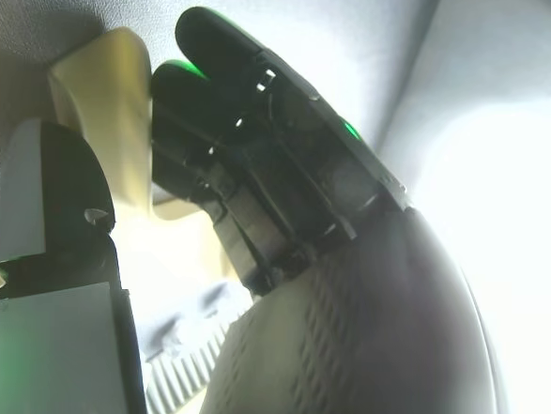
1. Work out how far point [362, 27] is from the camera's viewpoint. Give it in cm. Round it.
23 centimetres.
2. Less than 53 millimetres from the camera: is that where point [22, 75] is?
Nope.
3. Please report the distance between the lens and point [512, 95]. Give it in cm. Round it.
27 centimetres.
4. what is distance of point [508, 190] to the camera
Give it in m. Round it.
0.31 metres.
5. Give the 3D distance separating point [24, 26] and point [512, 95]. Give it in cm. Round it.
33 centimetres.
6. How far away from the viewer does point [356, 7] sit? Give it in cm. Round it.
21 centimetres.
